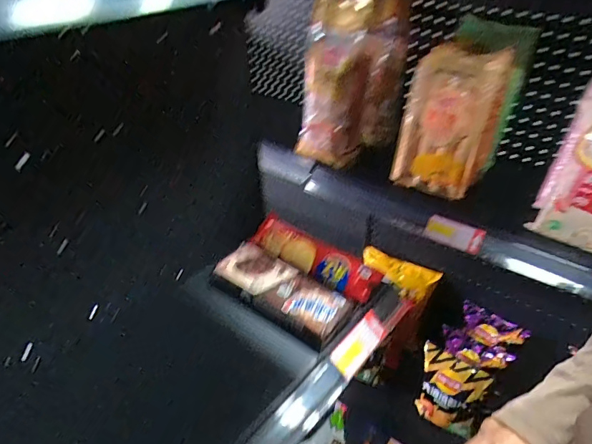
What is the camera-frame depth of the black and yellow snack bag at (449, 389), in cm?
102.2
